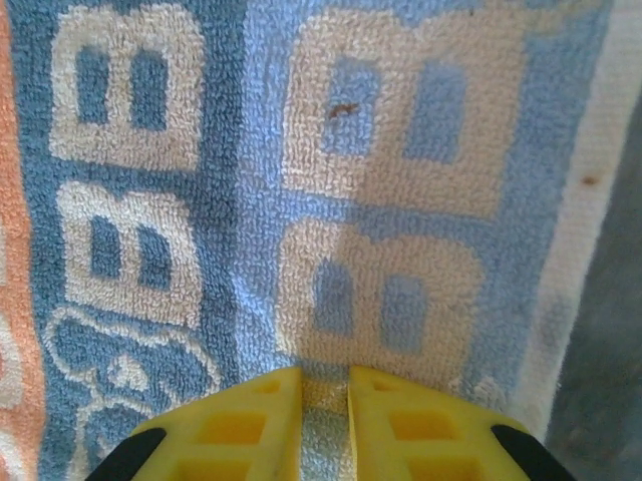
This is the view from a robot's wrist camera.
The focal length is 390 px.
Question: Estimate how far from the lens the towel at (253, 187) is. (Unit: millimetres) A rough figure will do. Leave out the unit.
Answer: 85

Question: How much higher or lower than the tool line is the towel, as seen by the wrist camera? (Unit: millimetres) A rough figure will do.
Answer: up 45

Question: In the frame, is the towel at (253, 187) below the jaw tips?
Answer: no

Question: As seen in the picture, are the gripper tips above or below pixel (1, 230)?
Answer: below

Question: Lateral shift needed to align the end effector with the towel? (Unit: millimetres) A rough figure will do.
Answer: left 16

